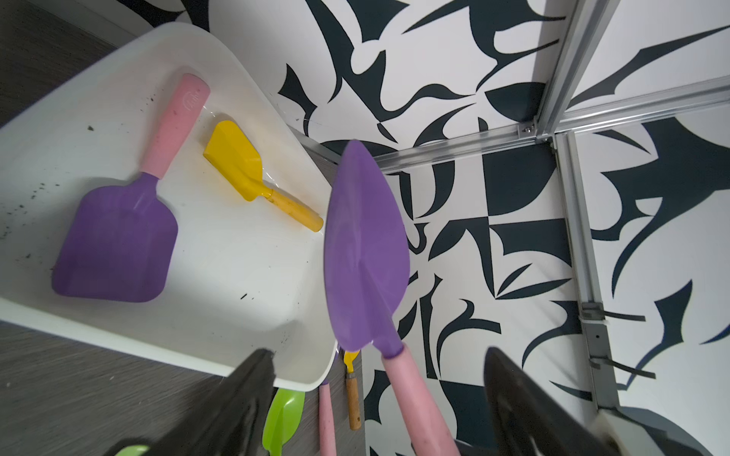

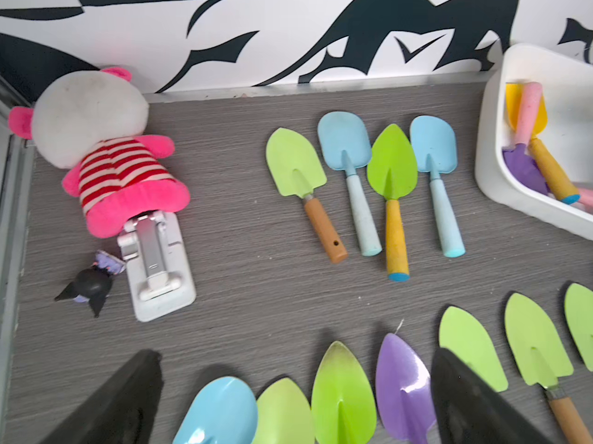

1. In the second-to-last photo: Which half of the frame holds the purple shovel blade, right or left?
Left
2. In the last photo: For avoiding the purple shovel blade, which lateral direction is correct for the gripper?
Left
